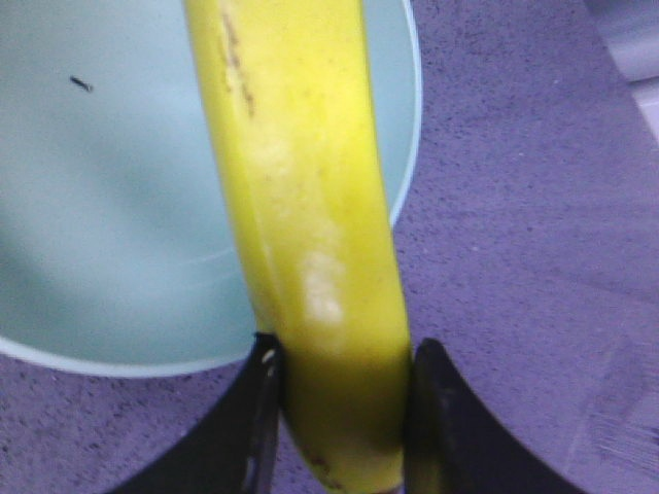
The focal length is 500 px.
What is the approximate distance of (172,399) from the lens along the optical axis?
0.825 feet

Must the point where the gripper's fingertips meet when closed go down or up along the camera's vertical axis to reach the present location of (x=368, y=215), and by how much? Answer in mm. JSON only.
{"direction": "up", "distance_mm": 36}

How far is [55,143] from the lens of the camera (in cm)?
21.0

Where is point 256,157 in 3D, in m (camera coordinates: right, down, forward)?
(-0.015, -0.015, 0.095)

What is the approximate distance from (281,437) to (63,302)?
0.13 metres

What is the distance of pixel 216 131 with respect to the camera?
0.324 ft

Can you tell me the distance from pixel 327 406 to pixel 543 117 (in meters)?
0.39

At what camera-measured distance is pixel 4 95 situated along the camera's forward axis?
0.20 metres

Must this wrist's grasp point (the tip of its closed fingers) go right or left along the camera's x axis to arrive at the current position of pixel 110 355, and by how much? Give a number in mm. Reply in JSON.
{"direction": "left", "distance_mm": 68}

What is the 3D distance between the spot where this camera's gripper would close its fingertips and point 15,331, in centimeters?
8.9

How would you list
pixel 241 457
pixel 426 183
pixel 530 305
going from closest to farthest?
pixel 241 457
pixel 426 183
pixel 530 305

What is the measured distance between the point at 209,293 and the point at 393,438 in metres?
0.14

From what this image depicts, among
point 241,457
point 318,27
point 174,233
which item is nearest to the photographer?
point 241,457

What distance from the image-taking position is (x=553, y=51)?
1.393ft

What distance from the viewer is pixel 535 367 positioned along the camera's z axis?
411 millimetres

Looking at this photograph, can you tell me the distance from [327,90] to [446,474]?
0.222 feet

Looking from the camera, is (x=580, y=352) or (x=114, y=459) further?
(x=580, y=352)

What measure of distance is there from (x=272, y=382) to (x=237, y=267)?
13.6 cm

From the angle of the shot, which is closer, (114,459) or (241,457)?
(241,457)

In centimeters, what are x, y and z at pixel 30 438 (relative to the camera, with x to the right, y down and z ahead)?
(-13.0, 8.7, 21.8)

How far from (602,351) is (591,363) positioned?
21 millimetres

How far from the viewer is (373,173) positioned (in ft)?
0.34

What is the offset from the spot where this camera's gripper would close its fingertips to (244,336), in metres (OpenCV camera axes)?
(-0.033, 0.004, 0.063)

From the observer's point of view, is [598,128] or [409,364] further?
[598,128]

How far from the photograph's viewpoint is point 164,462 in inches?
2.68

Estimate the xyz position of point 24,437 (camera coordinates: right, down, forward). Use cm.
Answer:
(-13.2, 8.6, 21.7)

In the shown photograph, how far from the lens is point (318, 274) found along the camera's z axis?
0.10 m
